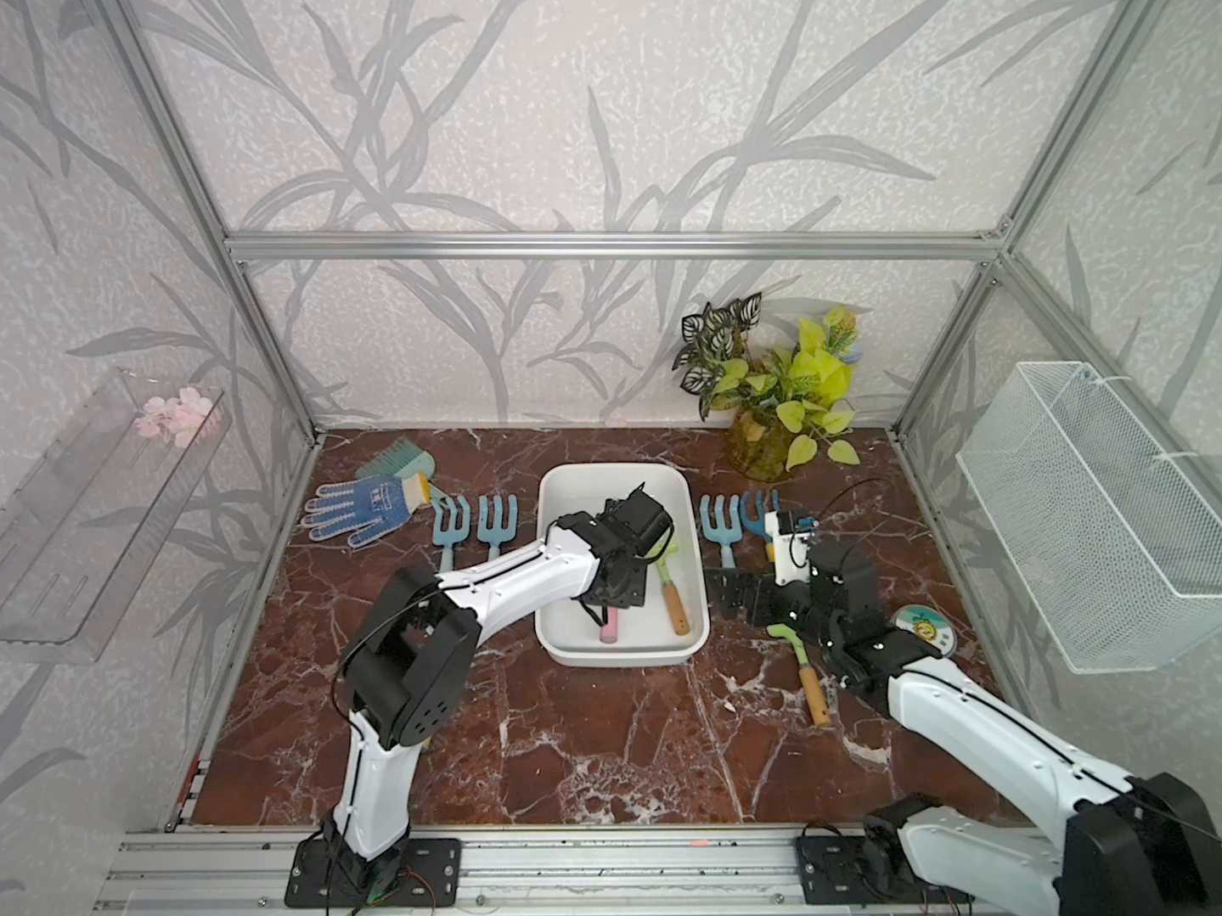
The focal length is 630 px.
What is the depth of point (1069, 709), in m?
0.868
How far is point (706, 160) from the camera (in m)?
0.891
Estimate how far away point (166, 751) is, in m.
0.863
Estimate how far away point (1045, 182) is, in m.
0.871
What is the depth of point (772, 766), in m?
0.834
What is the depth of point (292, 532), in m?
1.095
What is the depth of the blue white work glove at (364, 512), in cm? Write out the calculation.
Edges: (303, 516), (424, 507)
Physical span ≈ 21.1 cm
Span in the image = sqrt((424 - 303)^2 + (516 - 507)^2) = 121 px
Depth = focal length * physical span / span in the image = 630 * 21.1 / 121 = 109.9 cm
